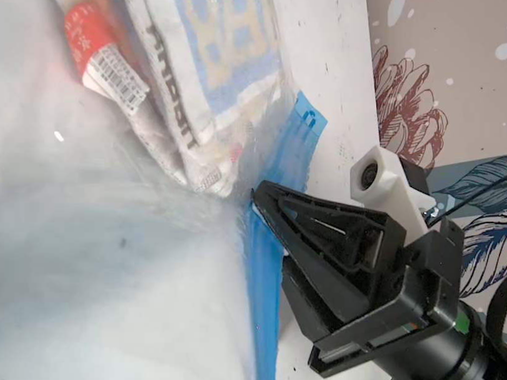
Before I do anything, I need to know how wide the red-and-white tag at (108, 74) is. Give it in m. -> My estimate is 0.016 meters.
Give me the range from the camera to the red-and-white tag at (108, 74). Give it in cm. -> Somewhere near 14.9 centimeters.
